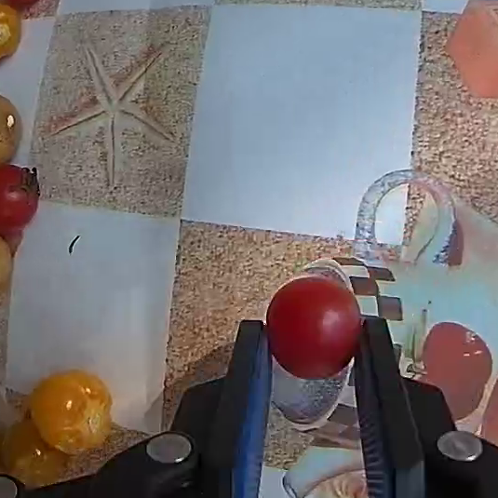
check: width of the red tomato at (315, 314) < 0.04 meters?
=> yes
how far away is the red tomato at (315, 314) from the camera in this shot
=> 11.0 centimeters
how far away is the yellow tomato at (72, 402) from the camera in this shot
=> 14.5 centimeters
